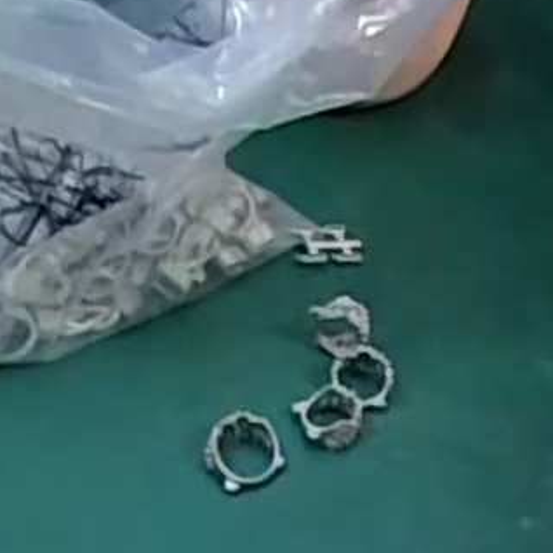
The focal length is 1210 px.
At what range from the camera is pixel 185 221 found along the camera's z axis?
489 millimetres

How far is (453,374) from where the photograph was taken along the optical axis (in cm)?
46.6

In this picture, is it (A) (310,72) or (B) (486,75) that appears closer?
(A) (310,72)

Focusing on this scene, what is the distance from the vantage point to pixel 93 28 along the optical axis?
0.381 meters

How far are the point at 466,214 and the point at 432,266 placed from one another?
0.130 feet

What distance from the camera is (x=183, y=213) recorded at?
1.598ft

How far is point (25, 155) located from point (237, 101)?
0.265 ft

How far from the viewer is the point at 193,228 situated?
0.489 m

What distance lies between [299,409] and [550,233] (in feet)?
0.512

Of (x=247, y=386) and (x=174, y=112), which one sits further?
(x=247, y=386)

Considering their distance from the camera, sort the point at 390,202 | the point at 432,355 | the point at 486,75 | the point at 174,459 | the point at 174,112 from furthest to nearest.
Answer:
the point at 486,75, the point at 390,202, the point at 432,355, the point at 174,459, the point at 174,112

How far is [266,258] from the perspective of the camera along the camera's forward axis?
1.654 ft

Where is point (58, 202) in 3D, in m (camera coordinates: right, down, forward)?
(-0.074, -0.025, 0.407)

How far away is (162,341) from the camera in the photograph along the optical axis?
0.462m

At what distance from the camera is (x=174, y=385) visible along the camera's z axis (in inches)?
17.50

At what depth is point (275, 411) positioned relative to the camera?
44.9 centimetres

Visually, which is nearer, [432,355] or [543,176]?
[432,355]

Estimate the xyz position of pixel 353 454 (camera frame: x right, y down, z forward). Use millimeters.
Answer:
(27, 63, 431)

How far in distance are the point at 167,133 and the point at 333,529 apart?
0.469 feet

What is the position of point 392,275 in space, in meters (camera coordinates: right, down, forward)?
(0.047, 0.000, 0.502)

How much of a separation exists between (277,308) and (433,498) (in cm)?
10.7

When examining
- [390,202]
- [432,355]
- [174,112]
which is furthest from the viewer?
[390,202]

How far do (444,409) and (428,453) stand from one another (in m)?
0.024
